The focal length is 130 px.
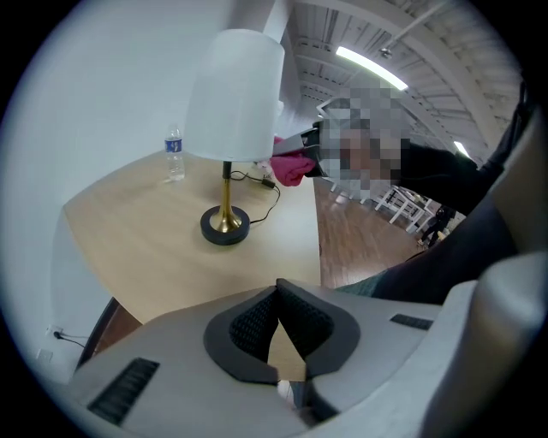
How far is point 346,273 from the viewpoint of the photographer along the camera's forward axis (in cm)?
129.6

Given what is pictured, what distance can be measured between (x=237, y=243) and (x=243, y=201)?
0.184 metres

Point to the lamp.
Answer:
(236, 93)

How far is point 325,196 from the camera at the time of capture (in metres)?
2.601

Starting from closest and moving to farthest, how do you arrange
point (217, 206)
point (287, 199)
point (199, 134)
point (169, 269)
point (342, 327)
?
point (342, 327)
point (199, 134)
point (169, 269)
point (217, 206)
point (287, 199)

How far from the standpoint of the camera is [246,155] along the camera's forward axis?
0.163 m

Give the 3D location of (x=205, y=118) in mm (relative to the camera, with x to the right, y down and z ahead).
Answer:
(-89, -127, 129)

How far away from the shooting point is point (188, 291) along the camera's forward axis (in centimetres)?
19.9

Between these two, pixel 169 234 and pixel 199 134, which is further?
pixel 169 234

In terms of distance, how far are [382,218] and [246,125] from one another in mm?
3631

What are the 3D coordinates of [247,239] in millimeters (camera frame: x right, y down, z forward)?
(-74, 58, 333)

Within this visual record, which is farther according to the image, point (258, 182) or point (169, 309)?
point (258, 182)

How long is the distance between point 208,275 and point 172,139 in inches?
17.91

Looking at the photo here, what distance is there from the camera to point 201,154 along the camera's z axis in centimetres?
14.9

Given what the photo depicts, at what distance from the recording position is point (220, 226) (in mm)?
301

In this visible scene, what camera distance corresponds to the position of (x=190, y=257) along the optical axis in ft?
0.815

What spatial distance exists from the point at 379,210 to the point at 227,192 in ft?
13.098

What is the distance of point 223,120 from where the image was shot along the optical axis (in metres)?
0.130
